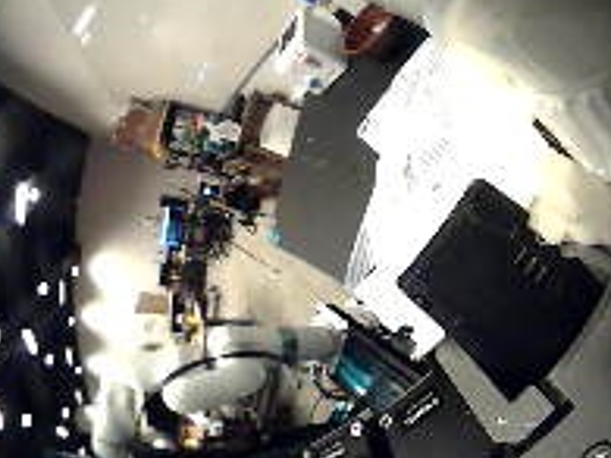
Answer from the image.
**Question:** What's the distance from my viewpoint to pixel x=104, y=274, in cm? Reply in plain English.
**Answer:** 457.4 cm or so.

**Question:** Report the point-to-point distance between pixel x=114, y=236 and pixel x=408, y=36. Use cm. Reply in plain English.
**Answer:** ~643.4 cm

**Question:** what is distance of pixel x=292, y=36 to the camera
Use cm. Reply in plain English.
**Answer:** 62.8 cm, roughly.

**Question:** Tell which is farther away: pixel x=349, y=280 or pixel x=114, y=236. Reply in plain English.
**Answer:** The more distant is pixel x=114, y=236.

**Question:** Find the distance between pixel x=333, y=114 and the camera. Use cm. Reply in plain English.
**Answer:** Roughly 69.5 cm.

**Question:** how far is it pixel x=104, y=274 to pixel x=333, y=114
Use cm. Reply in plain English.
**Answer:** Straight line: 644.3 cm.

